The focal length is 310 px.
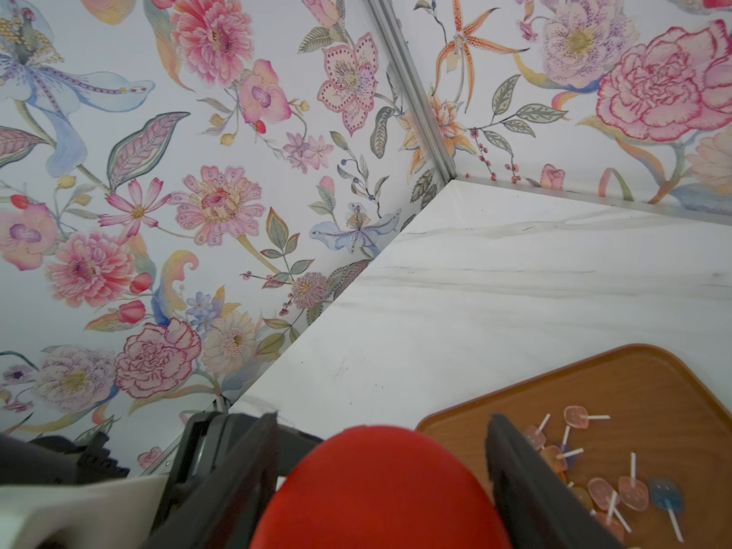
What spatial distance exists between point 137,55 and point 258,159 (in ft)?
0.705

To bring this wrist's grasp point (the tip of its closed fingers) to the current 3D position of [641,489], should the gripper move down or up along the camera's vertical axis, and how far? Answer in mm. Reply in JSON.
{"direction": "down", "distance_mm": 131}

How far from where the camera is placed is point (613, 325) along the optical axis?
1.181 feet

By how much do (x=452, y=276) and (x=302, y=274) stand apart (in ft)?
1.149

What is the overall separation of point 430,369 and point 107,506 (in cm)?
41.1

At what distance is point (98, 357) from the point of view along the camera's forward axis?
58.2 cm

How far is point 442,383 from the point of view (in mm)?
438

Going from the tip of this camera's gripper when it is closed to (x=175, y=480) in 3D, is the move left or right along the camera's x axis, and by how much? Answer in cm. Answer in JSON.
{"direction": "left", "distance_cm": 8.3}

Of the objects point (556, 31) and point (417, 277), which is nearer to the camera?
point (556, 31)

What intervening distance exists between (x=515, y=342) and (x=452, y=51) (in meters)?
0.497

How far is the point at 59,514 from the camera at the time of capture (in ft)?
0.256

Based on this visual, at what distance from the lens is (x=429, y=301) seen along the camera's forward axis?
21.60 inches

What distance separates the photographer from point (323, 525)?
72mm

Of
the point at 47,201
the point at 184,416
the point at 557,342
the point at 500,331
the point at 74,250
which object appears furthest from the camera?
the point at 184,416

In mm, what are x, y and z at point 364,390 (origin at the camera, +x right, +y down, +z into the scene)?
(-1, 174, 506)

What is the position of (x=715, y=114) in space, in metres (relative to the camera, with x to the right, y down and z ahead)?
(0.404, -0.172, 0.323)

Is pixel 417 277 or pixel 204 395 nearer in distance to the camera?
pixel 417 277

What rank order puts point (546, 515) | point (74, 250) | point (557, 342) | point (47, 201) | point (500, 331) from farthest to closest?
1. point (74, 250)
2. point (47, 201)
3. point (500, 331)
4. point (557, 342)
5. point (546, 515)

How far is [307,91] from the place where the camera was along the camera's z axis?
1.982 ft

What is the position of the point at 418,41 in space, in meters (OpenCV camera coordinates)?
(0.108, -0.440, 0.600)

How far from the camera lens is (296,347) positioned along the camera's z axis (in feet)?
2.212

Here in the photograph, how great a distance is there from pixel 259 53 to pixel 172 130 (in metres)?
0.196

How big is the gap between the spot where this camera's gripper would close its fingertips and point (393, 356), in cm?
42.9

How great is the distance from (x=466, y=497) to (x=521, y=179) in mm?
672

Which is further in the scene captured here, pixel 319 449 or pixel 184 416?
pixel 184 416

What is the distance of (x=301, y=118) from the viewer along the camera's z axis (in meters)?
0.614

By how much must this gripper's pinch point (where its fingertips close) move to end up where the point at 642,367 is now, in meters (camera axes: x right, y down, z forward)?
(0.292, 0.045, 0.219)
